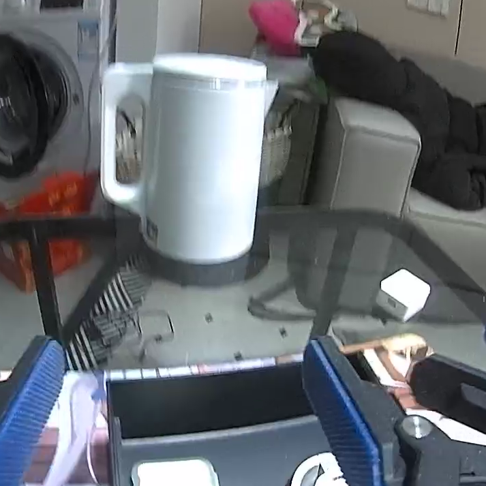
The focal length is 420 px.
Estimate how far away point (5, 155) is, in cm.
124.1
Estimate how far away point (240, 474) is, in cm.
25.0
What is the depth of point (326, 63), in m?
1.04
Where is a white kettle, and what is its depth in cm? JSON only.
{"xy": [192, 195], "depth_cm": 46.5}
